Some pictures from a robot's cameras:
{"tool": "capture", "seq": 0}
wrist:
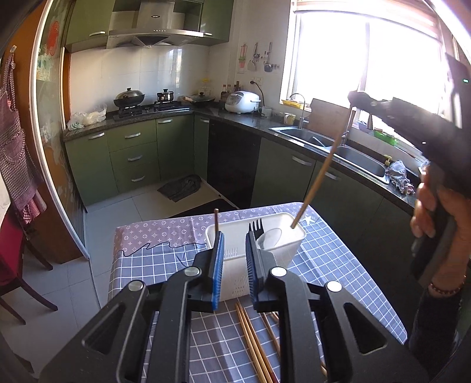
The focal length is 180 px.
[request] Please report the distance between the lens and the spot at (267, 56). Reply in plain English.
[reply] In camera coordinates, the spot at (267, 56) has a depth of 1398 millimetres.
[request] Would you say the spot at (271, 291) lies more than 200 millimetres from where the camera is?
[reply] no
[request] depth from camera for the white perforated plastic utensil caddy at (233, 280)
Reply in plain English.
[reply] The white perforated plastic utensil caddy at (233, 280) is at a depth of 257 millimetres.
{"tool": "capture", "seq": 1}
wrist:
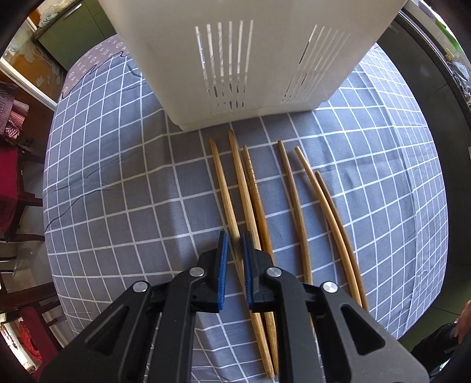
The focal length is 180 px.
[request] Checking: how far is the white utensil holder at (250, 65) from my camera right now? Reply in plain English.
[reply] The white utensil holder at (250, 65) has a depth from the camera of 78 millimetres.
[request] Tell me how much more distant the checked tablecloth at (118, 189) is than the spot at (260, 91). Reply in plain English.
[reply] Behind the spot at (260, 91), at a greater camera distance, sits the checked tablecloth at (118, 189), by 32 millimetres.
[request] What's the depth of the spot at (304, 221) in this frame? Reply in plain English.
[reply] The picture puts the spot at (304, 221) at a depth of 133 millimetres.
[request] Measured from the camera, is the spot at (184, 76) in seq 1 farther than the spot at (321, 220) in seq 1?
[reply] no
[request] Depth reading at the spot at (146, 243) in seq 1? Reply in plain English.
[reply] The spot at (146, 243) in seq 1 sits 131 millimetres from the camera.
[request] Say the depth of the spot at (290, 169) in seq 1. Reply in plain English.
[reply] The camera's distance to the spot at (290, 169) in seq 1 comes out to 137 millimetres.
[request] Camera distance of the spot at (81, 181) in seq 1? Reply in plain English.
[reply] The spot at (81, 181) in seq 1 appears at a camera distance of 137 millimetres.
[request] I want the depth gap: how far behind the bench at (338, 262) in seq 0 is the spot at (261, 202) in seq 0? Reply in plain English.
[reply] The distance from the camera to the spot at (261, 202) in seq 0 minus the distance to the bench at (338, 262) in seq 0 comes out to 948 millimetres.
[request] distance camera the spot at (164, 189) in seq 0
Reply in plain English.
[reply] Along the camera's viewing axis, the spot at (164, 189) in seq 0 is 1831 millimetres out.
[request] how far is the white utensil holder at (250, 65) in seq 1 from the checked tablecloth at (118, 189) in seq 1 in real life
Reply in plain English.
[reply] Straight-line distance, the checked tablecloth at (118, 189) in seq 1 to the white utensil holder at (250, 65) in seq 1: 141 millimetres.
